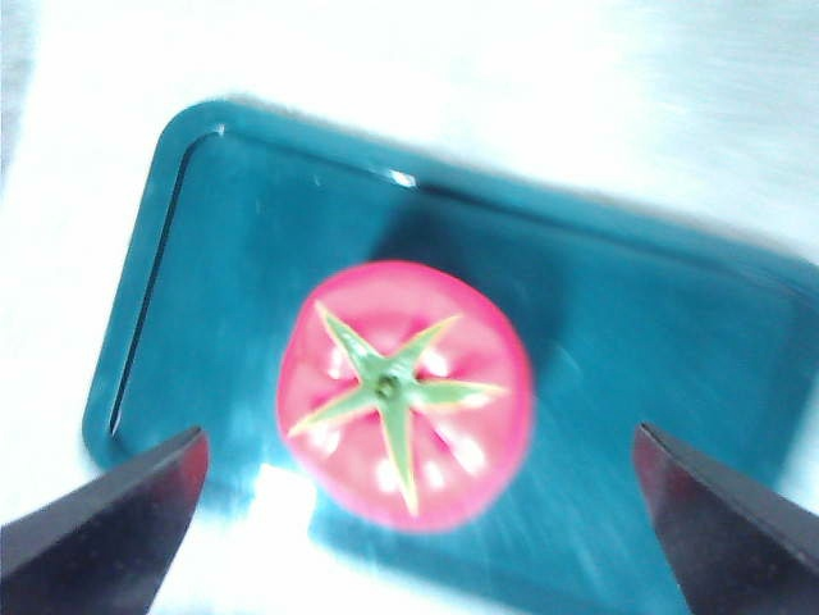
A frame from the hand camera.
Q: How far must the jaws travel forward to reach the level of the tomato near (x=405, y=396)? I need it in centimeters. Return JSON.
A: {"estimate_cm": 3.2}
